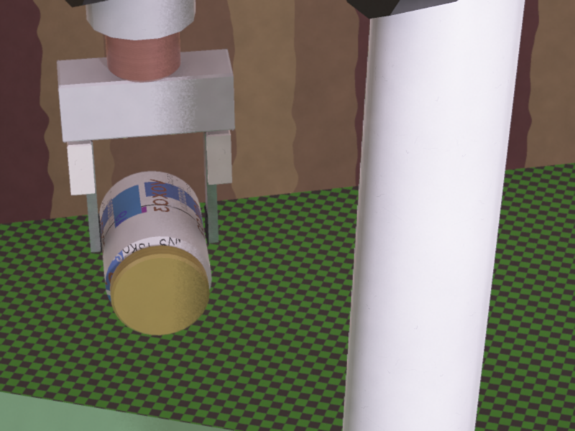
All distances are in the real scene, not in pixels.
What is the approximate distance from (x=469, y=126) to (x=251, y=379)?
209.9 centimetres

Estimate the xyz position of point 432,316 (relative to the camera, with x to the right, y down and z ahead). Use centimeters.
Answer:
(7.7, 5.4, 103.5)

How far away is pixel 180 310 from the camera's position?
4.661ft

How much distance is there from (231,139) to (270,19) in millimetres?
238

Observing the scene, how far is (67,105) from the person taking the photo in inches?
53.65

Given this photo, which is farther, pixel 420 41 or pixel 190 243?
pixel 190 243

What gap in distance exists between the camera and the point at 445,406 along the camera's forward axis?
3.524 ft

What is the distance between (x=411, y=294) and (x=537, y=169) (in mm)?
2653

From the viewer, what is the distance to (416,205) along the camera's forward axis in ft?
3.273

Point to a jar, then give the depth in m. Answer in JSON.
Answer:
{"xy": [154, 253], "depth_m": 1.395}

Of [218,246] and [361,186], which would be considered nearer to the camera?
[361,186]

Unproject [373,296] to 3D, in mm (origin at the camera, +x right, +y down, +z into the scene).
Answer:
(46, 43, 1042)

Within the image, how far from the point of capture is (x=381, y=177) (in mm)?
1001

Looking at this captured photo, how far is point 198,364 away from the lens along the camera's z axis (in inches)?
121.32

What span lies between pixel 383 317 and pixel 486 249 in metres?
0.067

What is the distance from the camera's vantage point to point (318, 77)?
3.468m

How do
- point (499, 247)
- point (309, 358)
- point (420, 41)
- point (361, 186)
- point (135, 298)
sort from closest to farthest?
point (420, 41) → point (361, 186) → point (135, 298) → point (309, 358) → point (499, 247)

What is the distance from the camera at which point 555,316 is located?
3201mm
